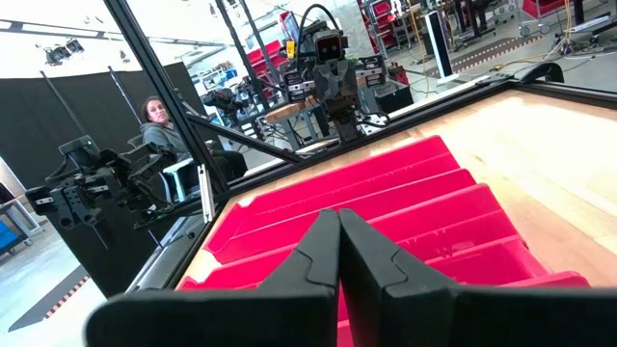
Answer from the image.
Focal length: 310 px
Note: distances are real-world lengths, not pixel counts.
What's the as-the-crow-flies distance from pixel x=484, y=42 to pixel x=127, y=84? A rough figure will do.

Straight line: 4.47 m.

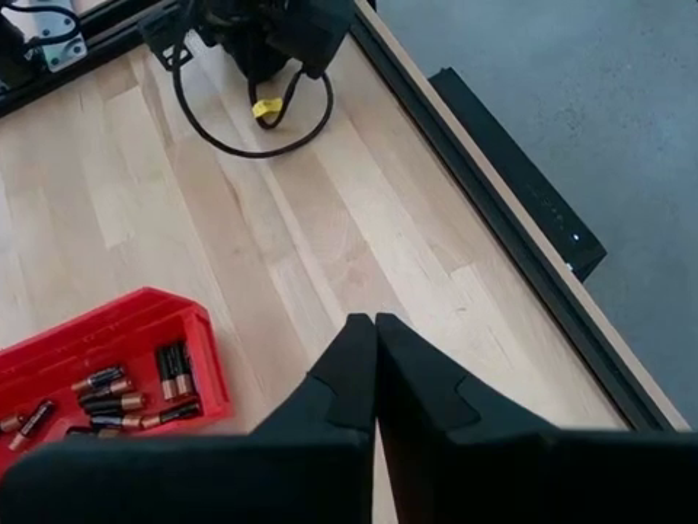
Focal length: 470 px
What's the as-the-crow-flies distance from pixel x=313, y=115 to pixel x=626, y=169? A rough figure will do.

Straight line: 1.19 m.

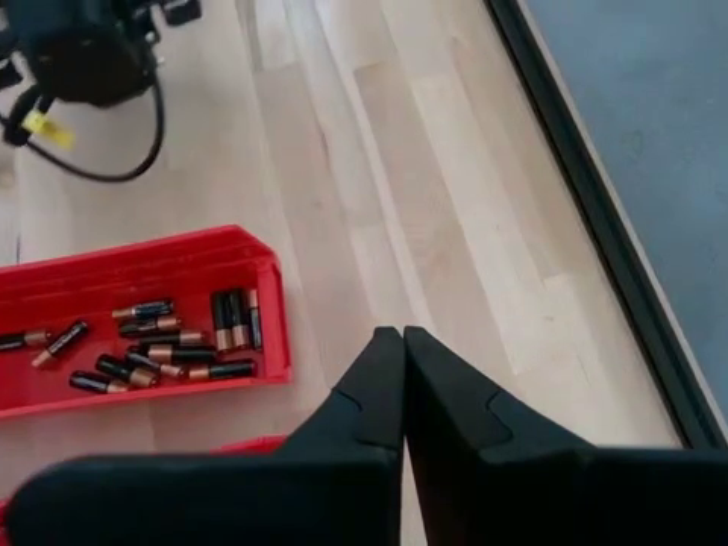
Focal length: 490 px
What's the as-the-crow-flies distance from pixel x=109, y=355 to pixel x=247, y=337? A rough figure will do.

Straight line: 0.11 m.

